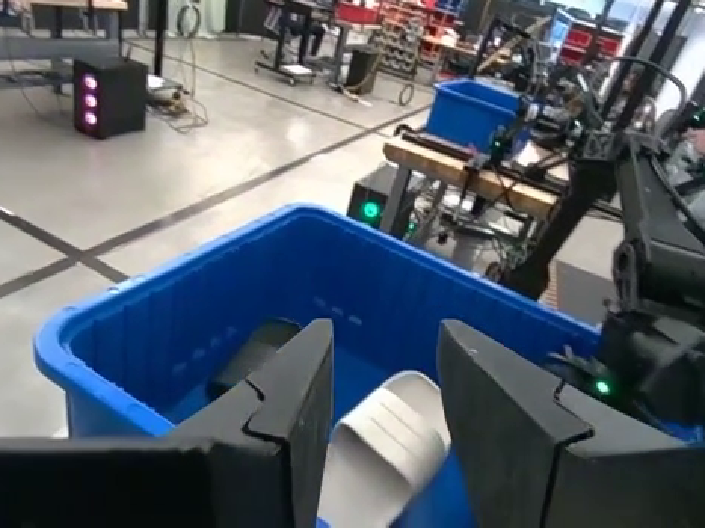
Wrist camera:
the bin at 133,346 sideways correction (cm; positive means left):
22.3
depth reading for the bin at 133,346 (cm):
47.6
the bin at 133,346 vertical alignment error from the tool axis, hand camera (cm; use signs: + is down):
18.6
